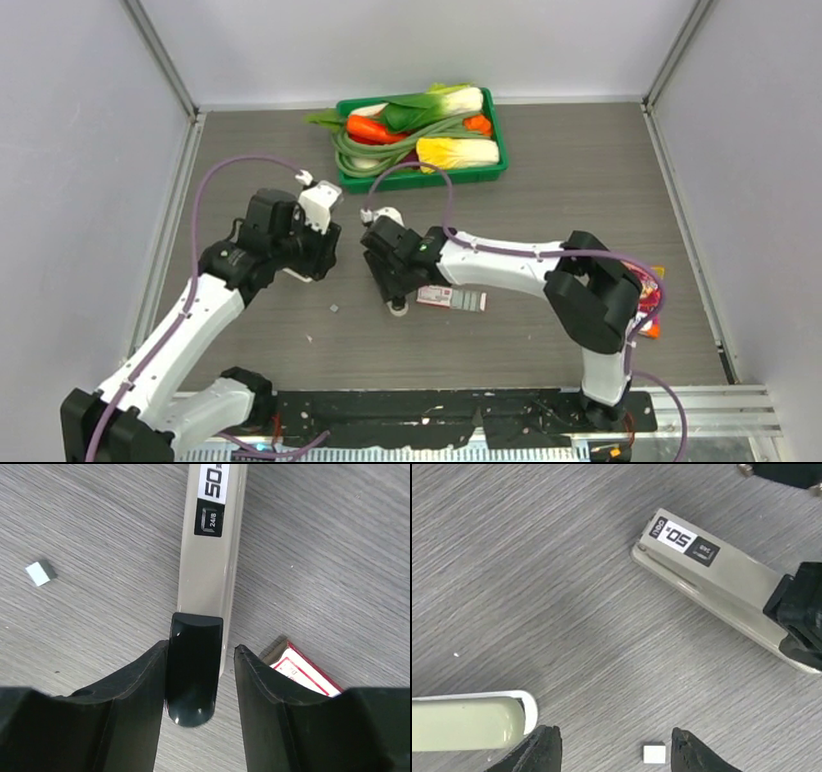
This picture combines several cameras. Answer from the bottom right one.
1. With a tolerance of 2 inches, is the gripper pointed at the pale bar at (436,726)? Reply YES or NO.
NO
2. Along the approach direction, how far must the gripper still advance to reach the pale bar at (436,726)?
~54 millimetres
